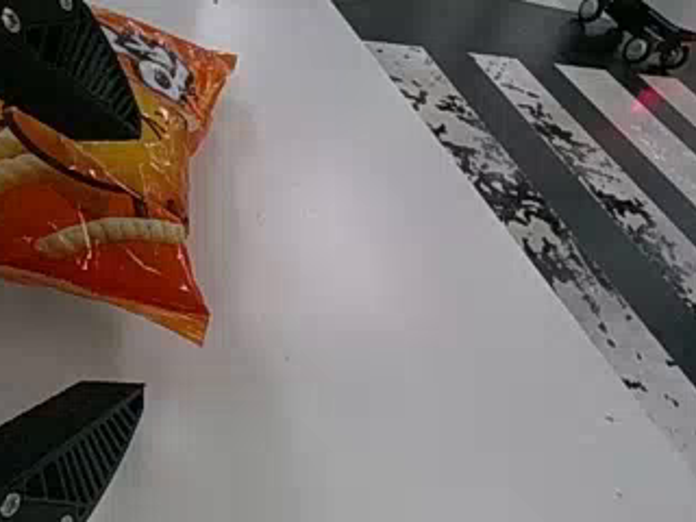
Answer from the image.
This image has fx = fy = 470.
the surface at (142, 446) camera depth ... 7.4 inches
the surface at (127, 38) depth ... 9.4 inches
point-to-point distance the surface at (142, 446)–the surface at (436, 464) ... 5.4 inches
